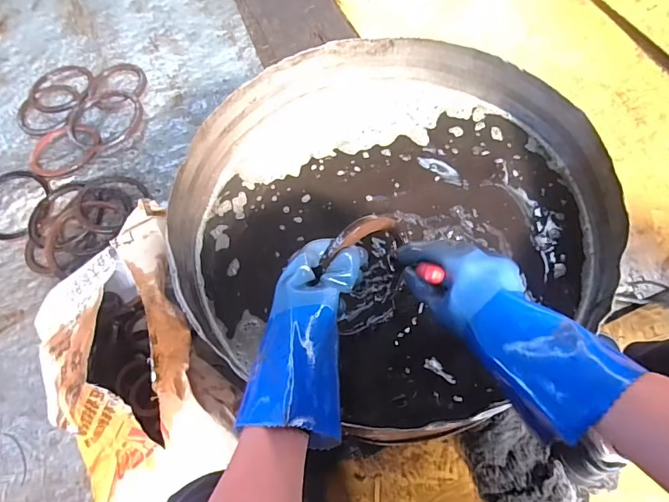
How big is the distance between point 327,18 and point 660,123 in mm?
879

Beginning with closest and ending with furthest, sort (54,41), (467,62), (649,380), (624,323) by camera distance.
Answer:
(649,380)
(467,62)
(624,323)
(54,41)

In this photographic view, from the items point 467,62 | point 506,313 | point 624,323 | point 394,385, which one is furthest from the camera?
point 624,323

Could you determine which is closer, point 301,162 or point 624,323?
point 301,162

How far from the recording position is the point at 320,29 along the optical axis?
116.6 cm

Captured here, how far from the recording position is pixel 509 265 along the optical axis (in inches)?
16.35

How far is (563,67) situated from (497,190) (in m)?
0.69

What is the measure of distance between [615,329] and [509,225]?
419 millimetres

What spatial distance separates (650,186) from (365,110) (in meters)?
0.71

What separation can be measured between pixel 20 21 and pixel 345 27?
892mm

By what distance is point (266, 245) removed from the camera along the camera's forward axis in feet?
2.00

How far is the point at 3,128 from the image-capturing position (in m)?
1.08

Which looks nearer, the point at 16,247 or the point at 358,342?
the point at 358,342

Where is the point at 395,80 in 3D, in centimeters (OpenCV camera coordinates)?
(10.3, -28.7, 72.3)

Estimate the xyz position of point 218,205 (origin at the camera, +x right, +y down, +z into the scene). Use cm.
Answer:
(-17.4, -6.8, 64.2)

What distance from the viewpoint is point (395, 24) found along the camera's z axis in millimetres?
1233

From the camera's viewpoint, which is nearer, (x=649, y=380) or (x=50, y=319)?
(x=649, y=380)

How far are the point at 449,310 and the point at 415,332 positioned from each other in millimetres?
162

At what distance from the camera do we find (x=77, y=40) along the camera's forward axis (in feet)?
3.81

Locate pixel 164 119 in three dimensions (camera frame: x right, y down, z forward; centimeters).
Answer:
(-41.4, -32.0, 104.7)

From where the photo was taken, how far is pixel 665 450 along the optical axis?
0.29 metres

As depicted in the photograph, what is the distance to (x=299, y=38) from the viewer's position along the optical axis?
46.24 inches

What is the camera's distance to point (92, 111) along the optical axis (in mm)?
1063
